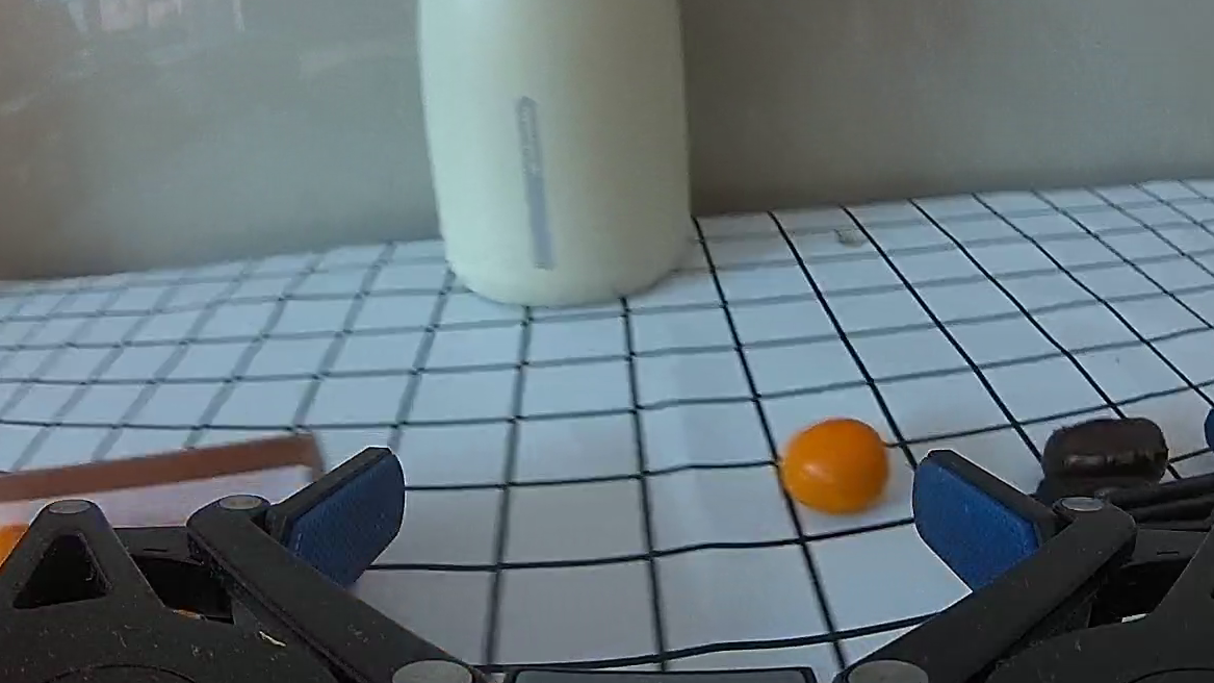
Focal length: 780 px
### Turning the picture a quarter turn clockwise, is the orange at (837, 458) then above or below the cream thermos jug at (548, 7)?
below

### Trimming the picture strip by strip from its bottom, does the orange at (837, 458) survive longer than the cream thermos jug at (548, 7)?
no

### Seen from in front of a backlit sign showing this photo, does the cream thermos jug at (548, 7) appear to the left or right of the orange at (837, 458)?
left

### Would a line sliding down from the top of the photo reach the cream thermos jug at (548, 7) before the orange at (837, 458)?
yes

